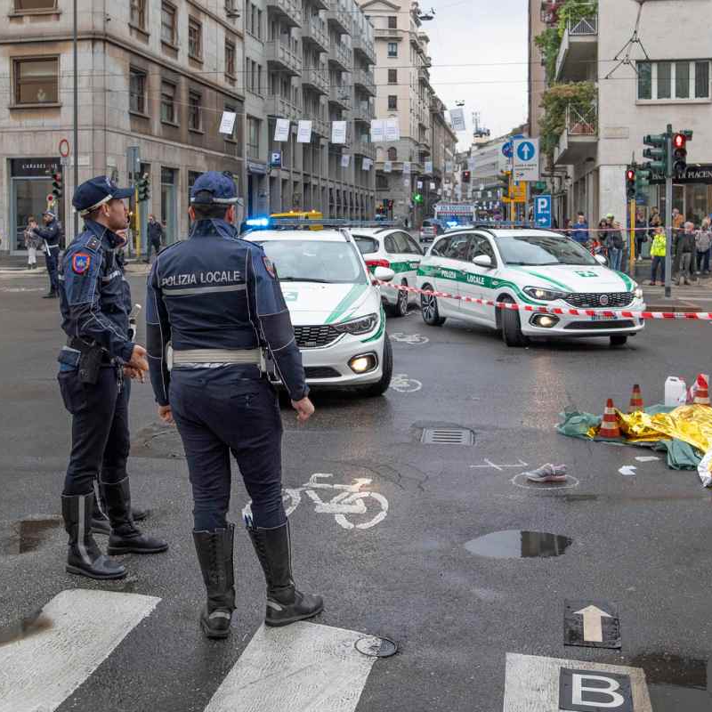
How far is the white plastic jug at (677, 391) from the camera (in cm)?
995.3
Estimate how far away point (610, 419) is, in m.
8.930
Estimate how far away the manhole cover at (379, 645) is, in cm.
445.7
